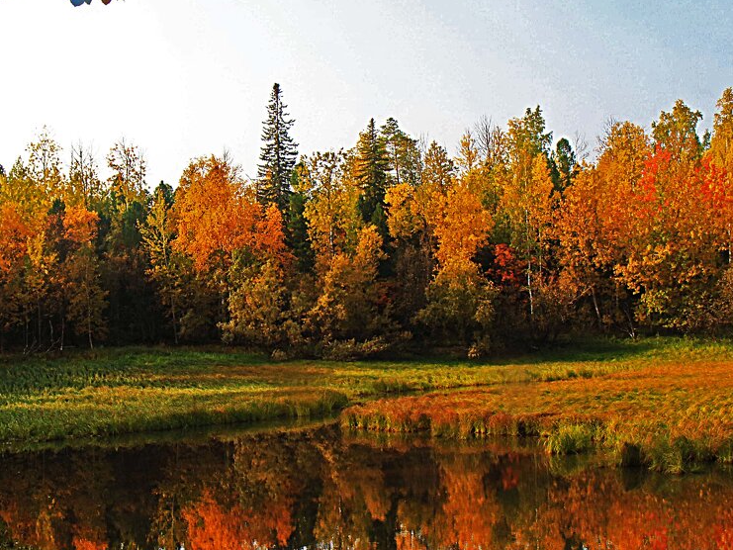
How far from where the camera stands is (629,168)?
41678 millimetres

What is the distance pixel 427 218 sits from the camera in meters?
41.6

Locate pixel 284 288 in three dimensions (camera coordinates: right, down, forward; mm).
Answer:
(-4659, 787, 39331)

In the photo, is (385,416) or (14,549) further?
(385,416)

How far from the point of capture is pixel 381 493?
525 inches

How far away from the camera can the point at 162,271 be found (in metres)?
40.5

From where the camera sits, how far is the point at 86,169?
187ft

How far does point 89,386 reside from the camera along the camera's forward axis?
2729 cm

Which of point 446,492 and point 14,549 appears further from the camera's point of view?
point 446,492

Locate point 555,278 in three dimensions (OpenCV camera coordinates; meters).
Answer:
(11.01, 0.25, 41.04)

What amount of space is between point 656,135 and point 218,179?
30.7m

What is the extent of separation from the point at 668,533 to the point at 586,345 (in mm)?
29493

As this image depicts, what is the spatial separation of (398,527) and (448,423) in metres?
8.55

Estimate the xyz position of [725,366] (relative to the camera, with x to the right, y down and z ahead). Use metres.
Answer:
(14.15, 3.64, 27.69)

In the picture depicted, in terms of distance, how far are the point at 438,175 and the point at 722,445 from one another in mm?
31878

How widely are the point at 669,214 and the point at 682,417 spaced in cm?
2467

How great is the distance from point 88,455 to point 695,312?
31741 millimetres

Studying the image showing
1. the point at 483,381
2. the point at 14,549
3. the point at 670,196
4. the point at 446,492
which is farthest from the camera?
the point at 670,196

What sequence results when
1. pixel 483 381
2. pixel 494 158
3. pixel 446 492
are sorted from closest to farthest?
pixel 446 492
pixel 483 381
pixel 494 158

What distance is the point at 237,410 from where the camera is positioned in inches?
910

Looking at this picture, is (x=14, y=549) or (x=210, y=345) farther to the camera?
(x=210, y=345)

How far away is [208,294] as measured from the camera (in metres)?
40.7

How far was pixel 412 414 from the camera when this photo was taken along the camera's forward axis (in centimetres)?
2084
